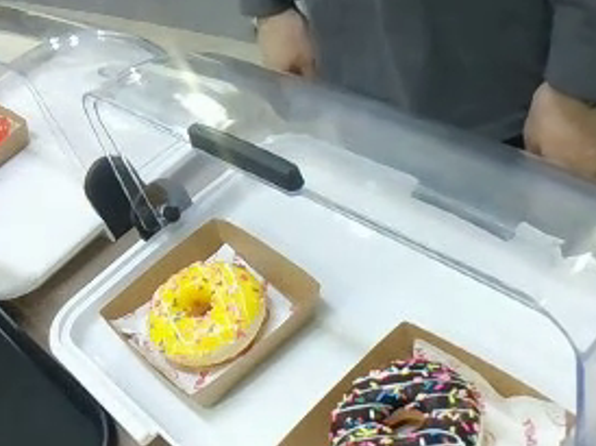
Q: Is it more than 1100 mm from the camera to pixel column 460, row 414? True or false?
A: False.
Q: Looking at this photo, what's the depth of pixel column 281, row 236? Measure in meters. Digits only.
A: 0.656
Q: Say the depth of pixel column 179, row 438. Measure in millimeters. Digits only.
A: 534
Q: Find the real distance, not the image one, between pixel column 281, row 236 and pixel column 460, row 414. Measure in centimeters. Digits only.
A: 25.3
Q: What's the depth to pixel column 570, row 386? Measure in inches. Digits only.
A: 18.5
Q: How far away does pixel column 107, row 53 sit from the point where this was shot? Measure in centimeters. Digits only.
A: 62.8
